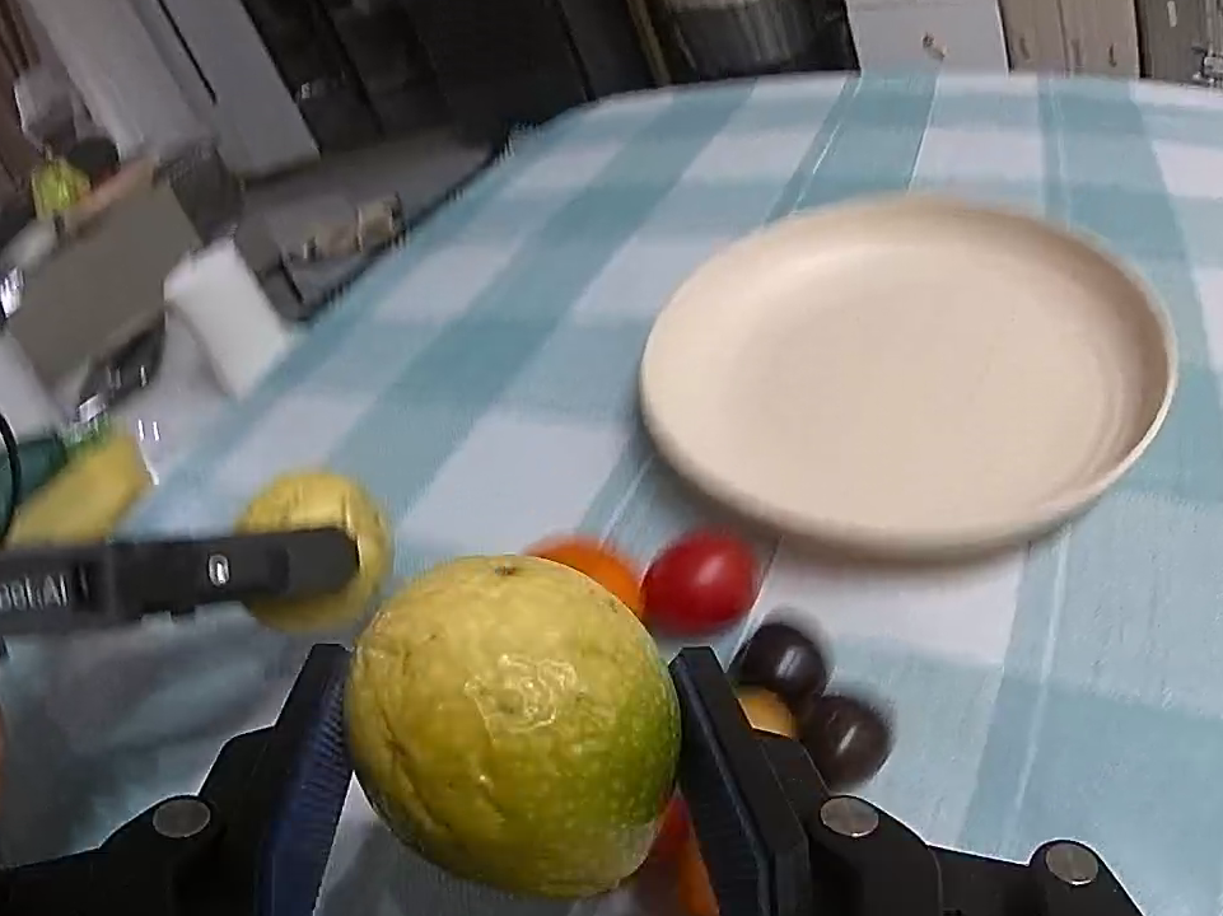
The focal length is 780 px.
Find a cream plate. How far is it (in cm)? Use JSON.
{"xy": [902, 377], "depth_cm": 23.3}
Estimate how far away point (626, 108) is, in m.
0.576
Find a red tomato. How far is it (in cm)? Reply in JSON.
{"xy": [704, 578], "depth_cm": 18.3}
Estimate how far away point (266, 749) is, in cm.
8.6
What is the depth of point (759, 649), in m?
0.163
